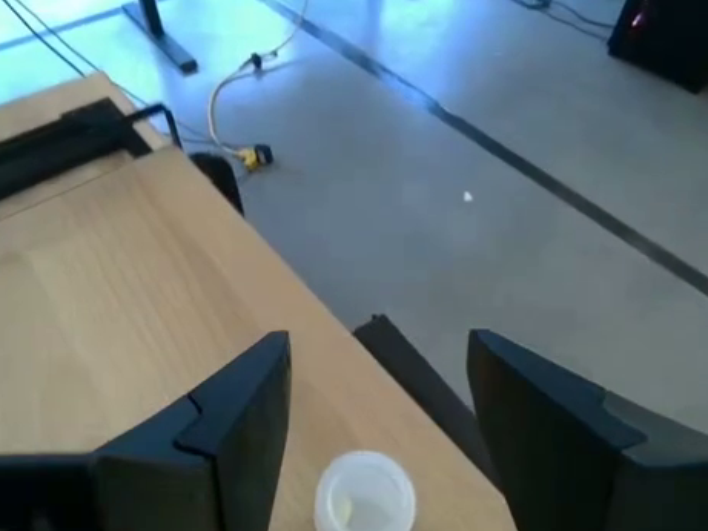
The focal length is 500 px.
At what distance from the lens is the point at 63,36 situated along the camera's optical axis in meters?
2.46

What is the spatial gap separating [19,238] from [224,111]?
6.351 ft

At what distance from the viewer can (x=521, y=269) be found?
1.58 meters

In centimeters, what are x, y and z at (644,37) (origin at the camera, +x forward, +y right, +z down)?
(232.9, 135.2, -106.4)

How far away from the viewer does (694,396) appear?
1.32 meters

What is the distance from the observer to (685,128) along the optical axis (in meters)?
2.08

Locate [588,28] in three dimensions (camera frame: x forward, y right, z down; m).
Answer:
(2.631, 1.239, -1.254)

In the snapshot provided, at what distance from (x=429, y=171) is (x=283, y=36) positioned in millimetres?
1211

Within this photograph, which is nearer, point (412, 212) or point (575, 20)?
point (412, 212)

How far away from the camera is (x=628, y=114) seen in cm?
213.9

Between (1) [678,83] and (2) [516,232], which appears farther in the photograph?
(1) [678,83]

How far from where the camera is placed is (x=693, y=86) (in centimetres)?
228.5

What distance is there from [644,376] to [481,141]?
3.484 feet

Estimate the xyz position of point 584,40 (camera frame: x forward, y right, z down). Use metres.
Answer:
(2.545, 1.174, -1.149)

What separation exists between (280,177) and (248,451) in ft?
5.99

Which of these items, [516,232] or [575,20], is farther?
[575,20]

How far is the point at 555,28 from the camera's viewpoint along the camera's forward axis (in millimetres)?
2625

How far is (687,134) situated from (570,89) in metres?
0.51

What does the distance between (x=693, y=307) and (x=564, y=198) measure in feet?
1.77

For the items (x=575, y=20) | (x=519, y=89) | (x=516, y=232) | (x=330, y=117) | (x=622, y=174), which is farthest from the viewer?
(x=575, y=20)

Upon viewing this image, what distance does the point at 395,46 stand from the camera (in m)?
2.47

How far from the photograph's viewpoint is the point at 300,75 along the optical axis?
2.28 m

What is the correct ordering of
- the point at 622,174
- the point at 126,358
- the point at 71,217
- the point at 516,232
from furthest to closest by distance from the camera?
the point at 622,174, the point at 516,232, the point at 71,217, the point at 126,358
